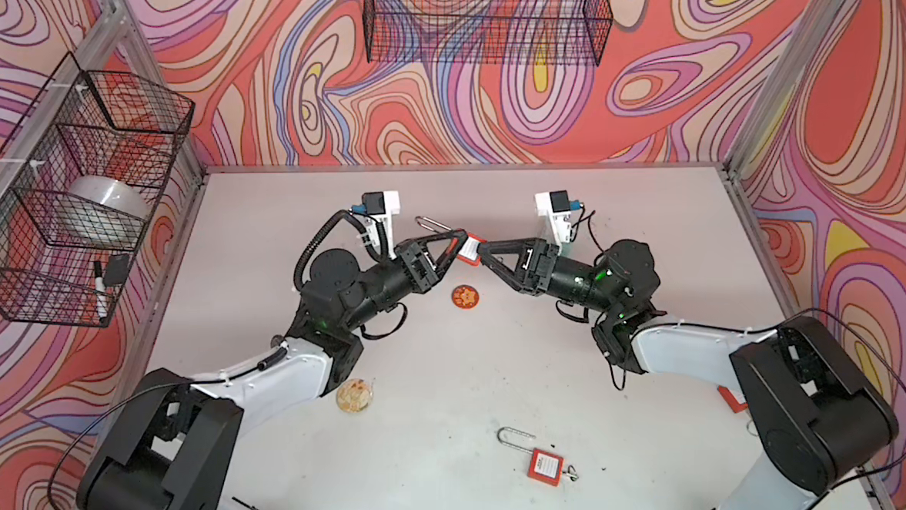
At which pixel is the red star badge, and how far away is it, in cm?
(466, 296), 102.3 cm
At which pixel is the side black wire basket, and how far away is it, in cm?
(46, 236), 75.0 cm
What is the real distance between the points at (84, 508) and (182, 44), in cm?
83.4
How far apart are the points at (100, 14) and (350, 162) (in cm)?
53.2
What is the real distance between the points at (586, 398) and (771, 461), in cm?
39.9
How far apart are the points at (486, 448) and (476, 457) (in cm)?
2.0
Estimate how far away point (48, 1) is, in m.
0.815
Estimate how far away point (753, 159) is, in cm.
123.5
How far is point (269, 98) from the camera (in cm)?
114.1
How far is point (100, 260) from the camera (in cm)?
76.7
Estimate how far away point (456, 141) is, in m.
1.241
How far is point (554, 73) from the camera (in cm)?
112.3
